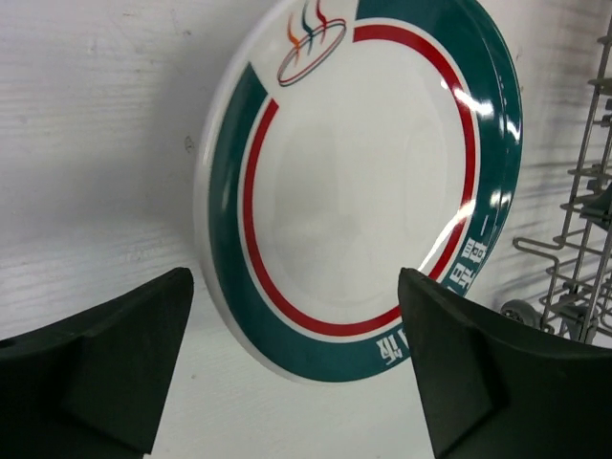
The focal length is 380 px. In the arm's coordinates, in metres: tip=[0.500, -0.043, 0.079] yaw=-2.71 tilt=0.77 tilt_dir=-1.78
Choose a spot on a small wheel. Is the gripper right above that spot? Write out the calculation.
Small wheel: at (517, 310)
Going straight down, the gripper lands at: (250, 244)
Error right in the image ≈ 0.259 m
Error up in the image ≈ -0.110 m
Image right, in the arm's axes = (cos(yaw), sin(yaw)) = (cos(-2.71), sin(-2.71)) = (-0.908, -0.418)
Image up, in the arm's axes = (-sin(yaw), cos(yaw)) = (0.418, -0.908)
Move = error right × image right + error up × image up = 0.259 × (-0.908, -0.418) + (-0.110) × (0.418, -0.908) = (-0.281, -0.008) m
Goal = tip + move = (0.500, -0.043) + (-0.281, -0.008) = (0.219, -0.051) m
Distance to move = √((-0.281)² + (-0.008)²) = 0.281 m
Lined up (within 0.02 m)? 0.281 ≥ 0.02, so no
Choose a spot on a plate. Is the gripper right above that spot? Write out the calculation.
Plate: at (360, 157)
Going straight down, the gripper lands at: (250, 244)
Error right in the image ≈ 0.076 m
Error up in the image ≈ 0.038 m
Image right, in the arm's axes = (cos(yaw), sin(yaw)) = (cos(-2.71), sin(-2.71)) = (-0.908, -0.418)
Image up, in the arm's axes = (-sin(yaw), cos(yaw)) = (0.418, -0.908)
Move = error right × image right + error up × image up = 0.076 × (-0.908, -0.418) + 0.038 × (0.418, -0.908) = (-0.053, -0.066) m
Goal = tip + move = (0.500, -0.043) + (-0.053, -0.066) = (0.447, -0.109) m
Distance to move = √((-0.053)² + (-0.066)²) = 0.085 m
Lined up (within 0.02 m)? 0.085 ≥ 0.02, so no
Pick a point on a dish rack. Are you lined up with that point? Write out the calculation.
Dish rack: at (575, 315)
Going straight down, the gripper lands at: (250, 244)
Error right in the image ≈ 0.259 m
Error up in the image ≈ -0.094 m
Image right, in the arm's axes = (cos(yaw), sin(yaw)) = (cos(-2.71), sin(-2.71)) = (-0.908, -0.418)
Image up, in the arm's axes = (-sin(yaw), cos(yaw)) = (0.418, -0.908)
Move = error right × image right + error up × image up = 0.259 × (-0.908, -0.418) + (-0.094) × (0.418, -0.908) = (-0.274, -0.023) m
Goal = tip + move = (0.500, -0.043) + (-0.274, -0.023) = (0.226, -0.066) m
Distance to move = √((-0.274)² + (-0.023)²) = 0.275 m
Lined up (within 0.02 m)? 0.275 ≥ 0.02, so no
